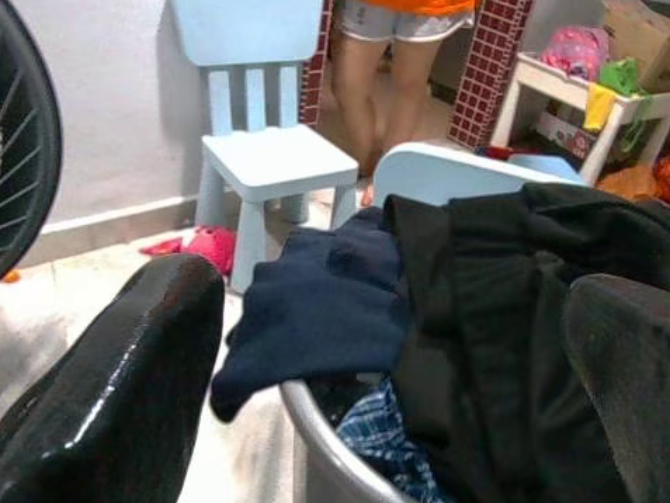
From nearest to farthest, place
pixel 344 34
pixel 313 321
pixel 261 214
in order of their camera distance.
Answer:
1. pixel 313 321
2. pixel 261 214
3. pixel 344 34

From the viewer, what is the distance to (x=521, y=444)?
0.957 ft

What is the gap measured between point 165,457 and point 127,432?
0.014 m

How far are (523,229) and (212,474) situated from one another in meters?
0.797

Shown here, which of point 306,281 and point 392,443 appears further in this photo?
point 306,281

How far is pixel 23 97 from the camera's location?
1.178ft

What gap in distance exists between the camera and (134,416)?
65 millimetres

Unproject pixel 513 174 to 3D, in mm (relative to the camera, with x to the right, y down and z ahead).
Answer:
(179, -77, 564)

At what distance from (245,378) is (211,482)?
65.1cm

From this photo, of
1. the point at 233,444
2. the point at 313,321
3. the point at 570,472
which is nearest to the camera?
the point at 570,472

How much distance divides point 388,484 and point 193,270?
0.266 m

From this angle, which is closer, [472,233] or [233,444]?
[472,233]

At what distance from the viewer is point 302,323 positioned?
40.0cm

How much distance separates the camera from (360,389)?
38.1 cm

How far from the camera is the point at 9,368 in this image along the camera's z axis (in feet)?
3.607

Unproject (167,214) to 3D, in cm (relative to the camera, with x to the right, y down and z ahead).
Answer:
(-43.1, -9.6, 148.9)

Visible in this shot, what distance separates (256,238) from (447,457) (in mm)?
1031

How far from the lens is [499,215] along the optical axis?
381mm

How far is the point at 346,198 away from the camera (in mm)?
1380

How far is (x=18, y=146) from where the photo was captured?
369 millimetres

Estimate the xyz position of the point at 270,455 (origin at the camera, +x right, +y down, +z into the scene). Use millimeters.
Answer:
(-115, 365, 1017)

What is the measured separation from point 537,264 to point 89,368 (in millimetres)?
309

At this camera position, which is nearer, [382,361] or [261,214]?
[382,361]
